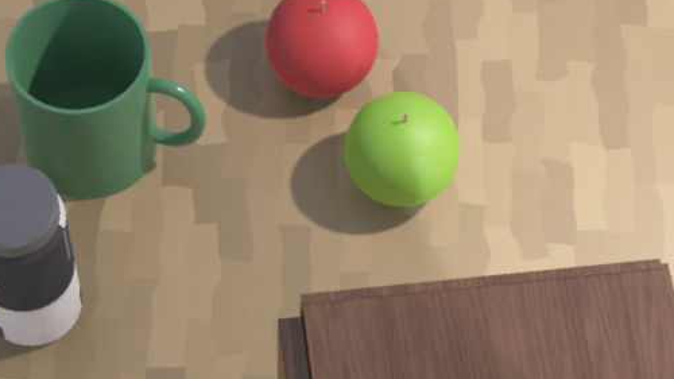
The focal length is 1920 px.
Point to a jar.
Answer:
(22,254)

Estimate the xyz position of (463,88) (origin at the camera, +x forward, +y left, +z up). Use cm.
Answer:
(133.9, -8.8, 7.0)

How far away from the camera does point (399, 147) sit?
1.236 metres

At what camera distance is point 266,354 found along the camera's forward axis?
48.63 inches

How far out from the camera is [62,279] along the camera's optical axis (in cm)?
117.7

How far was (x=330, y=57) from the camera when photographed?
50.27 inches

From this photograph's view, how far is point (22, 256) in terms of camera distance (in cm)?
112.9

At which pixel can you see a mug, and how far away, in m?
(85,73), 1.315 m

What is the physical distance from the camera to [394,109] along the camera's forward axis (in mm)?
1247

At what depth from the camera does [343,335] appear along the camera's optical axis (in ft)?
2.938

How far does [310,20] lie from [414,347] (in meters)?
0.430

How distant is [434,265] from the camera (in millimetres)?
1271

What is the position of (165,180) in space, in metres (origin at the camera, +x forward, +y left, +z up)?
(1.296, 0.116, 0.006)
